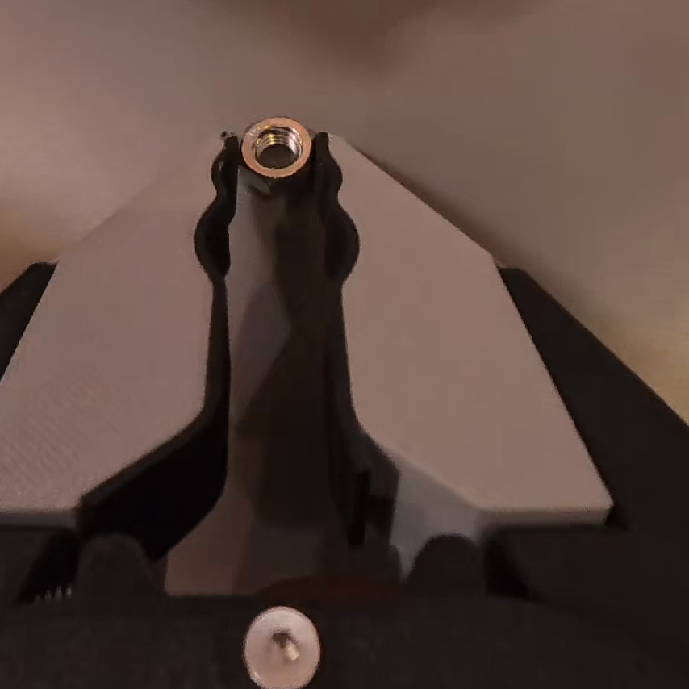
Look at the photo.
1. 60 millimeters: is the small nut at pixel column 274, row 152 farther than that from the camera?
Yes.
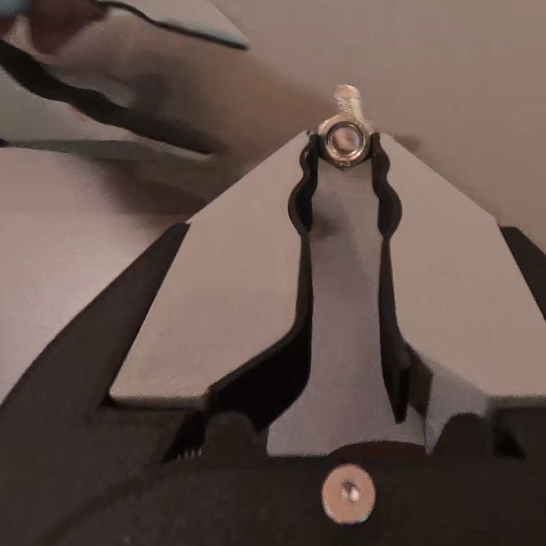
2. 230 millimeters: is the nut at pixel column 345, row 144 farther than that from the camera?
No.
